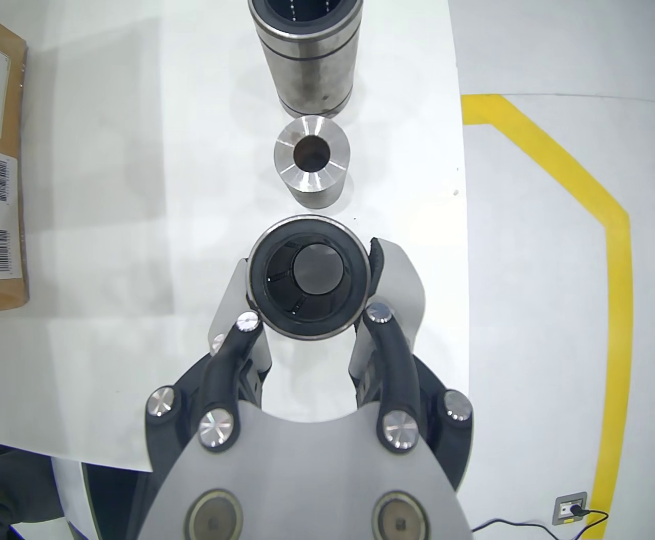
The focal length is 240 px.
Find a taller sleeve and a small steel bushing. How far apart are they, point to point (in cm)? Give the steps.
Taller sleeve: pixel (306, 67), depth ≈ 11.5 cm
Small steel bushing: pixel (312, 158), depth ≈ 12.0 cm
Difference across the image ≈ 4.4 cm
Depth difference = 12.0 − 11.5 = 0.5 cm
Straight-line distance = √(difference across the image² + depth difference²) = √(4.4² + 0.5²) = 4.4 cm
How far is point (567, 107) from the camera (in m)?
0.690
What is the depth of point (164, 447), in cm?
6.1
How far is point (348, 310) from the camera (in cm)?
9.3
